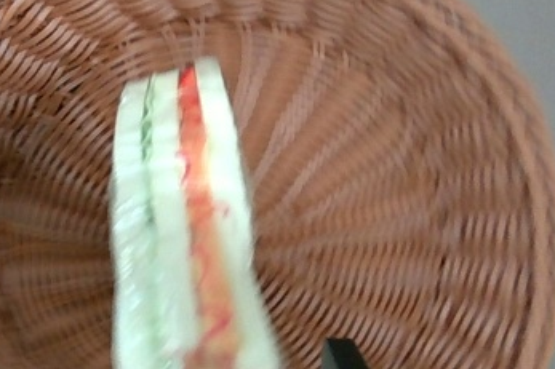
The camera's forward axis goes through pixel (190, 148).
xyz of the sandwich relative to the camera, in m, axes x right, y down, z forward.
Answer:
(0.000, 0.030, 0.210)
